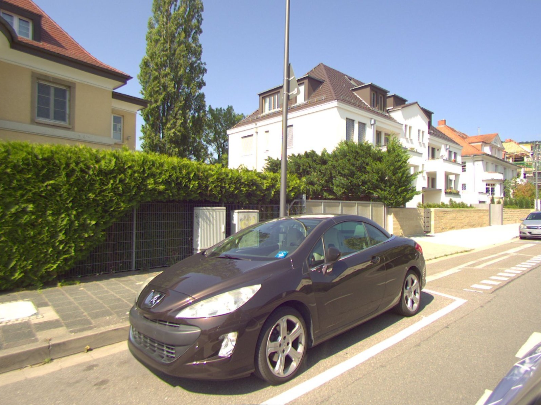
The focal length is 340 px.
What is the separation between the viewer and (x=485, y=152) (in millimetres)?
45760

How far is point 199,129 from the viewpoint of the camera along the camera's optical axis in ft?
158

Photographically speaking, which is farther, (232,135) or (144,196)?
(232,135)

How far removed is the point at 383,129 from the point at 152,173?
2368 cm

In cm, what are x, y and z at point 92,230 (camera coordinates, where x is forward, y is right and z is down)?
(629, -341, 52)

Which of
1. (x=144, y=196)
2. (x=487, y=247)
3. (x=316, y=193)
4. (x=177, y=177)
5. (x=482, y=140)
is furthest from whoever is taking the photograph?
(x=482, y=140)

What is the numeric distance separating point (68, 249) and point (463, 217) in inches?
853

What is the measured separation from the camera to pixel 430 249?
39.5ft

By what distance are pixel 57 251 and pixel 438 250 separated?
37.8 ft

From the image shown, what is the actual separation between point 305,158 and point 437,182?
75.4ft

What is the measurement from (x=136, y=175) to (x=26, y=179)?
1909 millimetres

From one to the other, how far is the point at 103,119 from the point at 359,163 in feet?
38.3

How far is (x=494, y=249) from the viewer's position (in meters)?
12.6

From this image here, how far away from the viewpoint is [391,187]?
14787 millimetres

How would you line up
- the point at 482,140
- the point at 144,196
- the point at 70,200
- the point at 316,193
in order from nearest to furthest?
the point at 70,200, the point at 144,196, the point at 316,193, the point at 482,140

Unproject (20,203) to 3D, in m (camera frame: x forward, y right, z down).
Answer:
(5.44, -4.19, 0.01)

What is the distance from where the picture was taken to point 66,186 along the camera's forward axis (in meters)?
5.85

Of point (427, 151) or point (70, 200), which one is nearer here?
point (70, 200)

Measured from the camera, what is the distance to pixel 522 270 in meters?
8.15

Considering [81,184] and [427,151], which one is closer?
[81,184]

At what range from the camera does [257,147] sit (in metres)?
27.9

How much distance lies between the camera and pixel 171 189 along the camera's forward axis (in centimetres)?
739

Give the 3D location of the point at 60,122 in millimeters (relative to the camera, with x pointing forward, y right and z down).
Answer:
(13708, -8857, -3255)
